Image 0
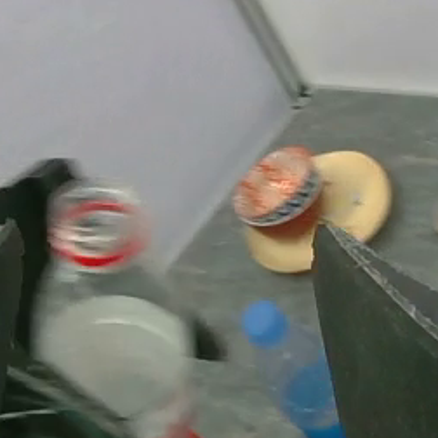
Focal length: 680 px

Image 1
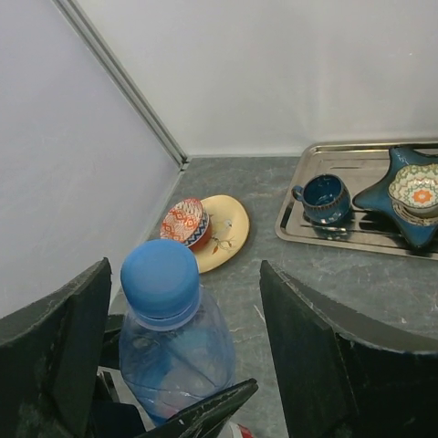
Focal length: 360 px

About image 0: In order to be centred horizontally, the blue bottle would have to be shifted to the left.
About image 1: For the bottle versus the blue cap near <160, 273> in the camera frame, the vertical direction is down.
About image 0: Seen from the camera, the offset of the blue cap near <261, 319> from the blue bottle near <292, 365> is 3 centimeters to the left, 4 centimeters up and 1 centimeter back.
